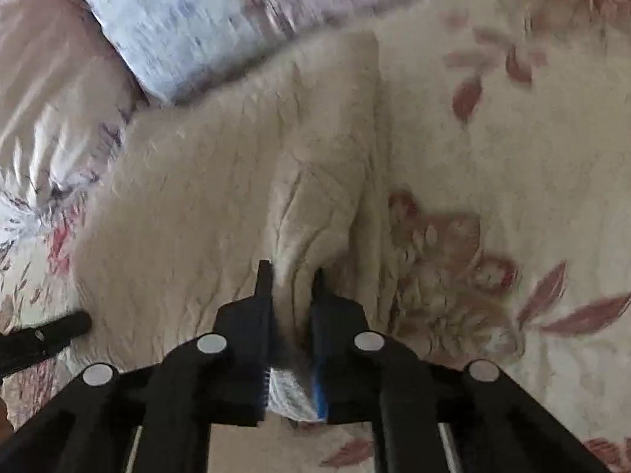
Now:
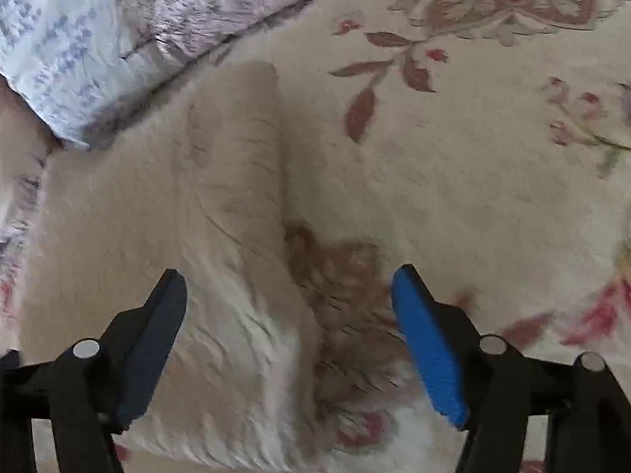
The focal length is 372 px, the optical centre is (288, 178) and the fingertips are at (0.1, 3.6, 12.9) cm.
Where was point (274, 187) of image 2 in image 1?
[379, 158]
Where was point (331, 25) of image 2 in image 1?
[439, 17]
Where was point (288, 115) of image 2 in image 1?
[398, 93]
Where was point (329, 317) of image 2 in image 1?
[427, 282]
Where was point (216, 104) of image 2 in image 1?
[325, 76]
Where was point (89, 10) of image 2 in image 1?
out of view
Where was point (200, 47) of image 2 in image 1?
[307, 23]
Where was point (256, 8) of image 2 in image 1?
out of view
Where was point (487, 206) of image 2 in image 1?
[579, 192]
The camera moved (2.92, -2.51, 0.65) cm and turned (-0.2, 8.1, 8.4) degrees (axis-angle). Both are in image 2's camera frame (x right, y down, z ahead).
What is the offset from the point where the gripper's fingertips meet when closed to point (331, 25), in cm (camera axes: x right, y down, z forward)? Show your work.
Match in image 1: (439, 17)
Lens distortion: too large to triangulate
Depth ≈ 25.8 cm
Right of the camera ≈ 3.2 cm
Down from the camera ≈ -11.3 cm
Offset = (right, down, depth) − fingertips = (3.2, -11.3, 25.8) − (0.1, 3.6, 12.9) = (3.1, -14.9, 12.9) cm
Would closing now pinch that exact spot? no
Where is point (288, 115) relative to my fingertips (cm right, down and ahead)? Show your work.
Match in image 1: (398, 93)
Lens distortion: too large to triangulate
Depth ≈ 23.5 cm
Right of the camera = (x − centre x) × depth ÷ focal length = (288 − 288) × 23.5 ÷ 372 = 0.0 cm
Down from the camera = (y − centre y) × depth ÷ focal length = (115 − 178) × 23.5 ÷ 372 = -4.0 cm
Offset = (right, down, depth) − fingertips = (0.0, -4.0, 23.5) − (0.1, 3.6, 12.9) = (-0.1, -7.6, 10.6) cm
Would closing now pinch that exact spot? no
